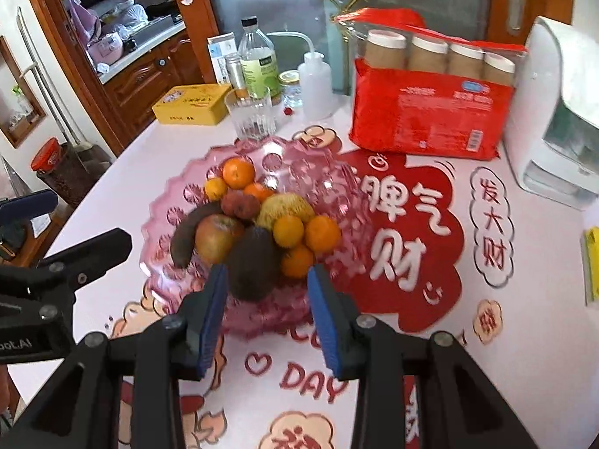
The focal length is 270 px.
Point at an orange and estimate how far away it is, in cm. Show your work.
Location: (323, 234)
Edge pixels: (310, 248), (333, 220)
Apparent size = sqrt((333 - 310)^2 + (248 - 220)^2) = 36 px
Physical size: about 3.9 cm
Distance from the camera = focal length * physical size / apparent size = 270 * 3.9 / 36 = 29.2 cm
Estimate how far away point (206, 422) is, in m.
0.218
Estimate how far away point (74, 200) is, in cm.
120.5
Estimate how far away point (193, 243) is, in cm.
31.6
